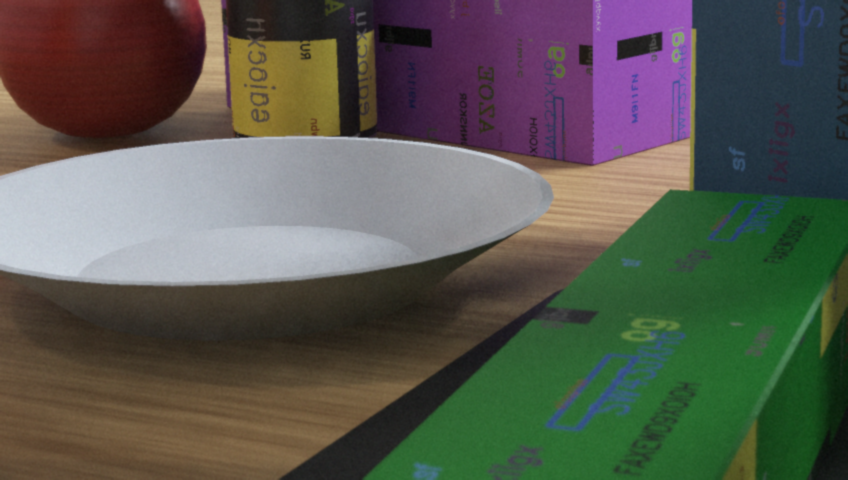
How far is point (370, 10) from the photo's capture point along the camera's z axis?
61.2 cm

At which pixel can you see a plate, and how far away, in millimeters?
(256,231), 494 millimeters

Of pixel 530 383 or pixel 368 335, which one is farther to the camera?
pixel 368 335

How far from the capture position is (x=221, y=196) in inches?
20.05

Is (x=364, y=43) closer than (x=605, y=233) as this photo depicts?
No

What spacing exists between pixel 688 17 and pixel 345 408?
0.30 m

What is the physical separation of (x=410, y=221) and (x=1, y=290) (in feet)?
0.38

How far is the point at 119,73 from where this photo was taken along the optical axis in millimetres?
617

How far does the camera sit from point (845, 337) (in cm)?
34.2

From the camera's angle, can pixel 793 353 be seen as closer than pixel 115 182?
Yes

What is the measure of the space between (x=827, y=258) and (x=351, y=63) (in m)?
0.30

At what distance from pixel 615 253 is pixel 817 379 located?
5.0 centimetres

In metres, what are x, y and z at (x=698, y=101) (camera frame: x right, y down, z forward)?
(0.067, -0.034, 0.416)

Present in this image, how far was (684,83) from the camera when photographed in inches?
24.26

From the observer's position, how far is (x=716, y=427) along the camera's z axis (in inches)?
9.68

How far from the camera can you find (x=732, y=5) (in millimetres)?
402

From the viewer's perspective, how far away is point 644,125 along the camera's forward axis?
0.60 metres

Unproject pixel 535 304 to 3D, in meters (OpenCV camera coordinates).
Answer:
(0.028, 0.016, 0.431)
